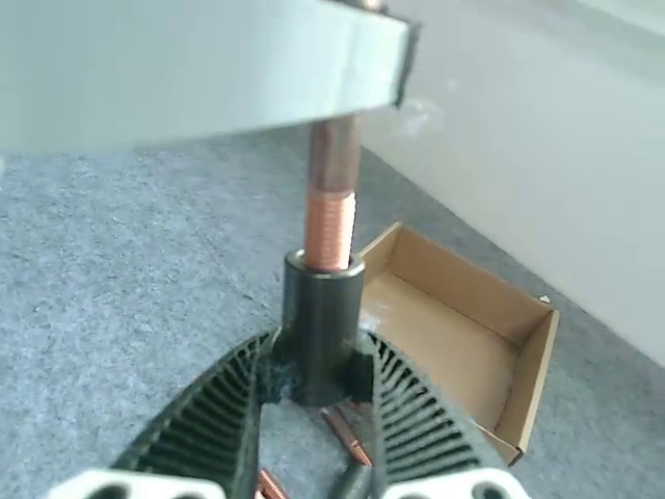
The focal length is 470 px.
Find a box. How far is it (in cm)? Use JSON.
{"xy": [524, 343], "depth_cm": 39.4}
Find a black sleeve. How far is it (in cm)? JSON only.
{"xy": [323, 323], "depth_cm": 10.4}
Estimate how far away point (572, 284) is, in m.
0.483
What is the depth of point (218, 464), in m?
0.080
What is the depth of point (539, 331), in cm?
37.1
